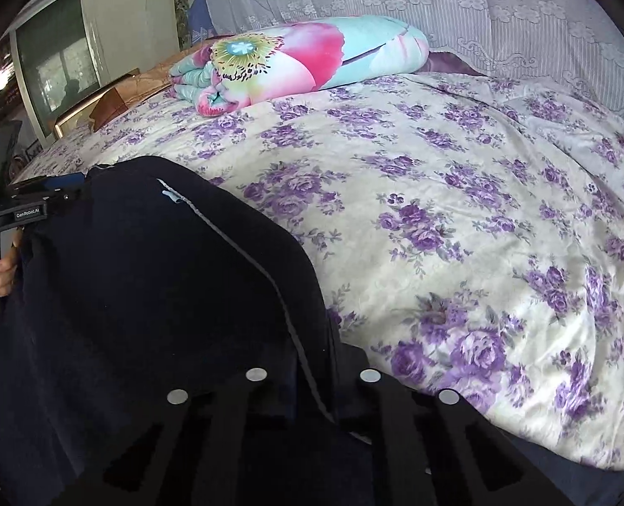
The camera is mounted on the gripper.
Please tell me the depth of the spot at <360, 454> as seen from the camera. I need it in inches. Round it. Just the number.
3
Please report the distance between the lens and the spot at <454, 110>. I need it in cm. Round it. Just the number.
28
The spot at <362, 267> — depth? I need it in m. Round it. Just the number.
0.14
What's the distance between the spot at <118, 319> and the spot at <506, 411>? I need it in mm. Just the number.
214
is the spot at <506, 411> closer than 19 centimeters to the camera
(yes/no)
Yes
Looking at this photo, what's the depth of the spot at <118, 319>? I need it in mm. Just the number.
116
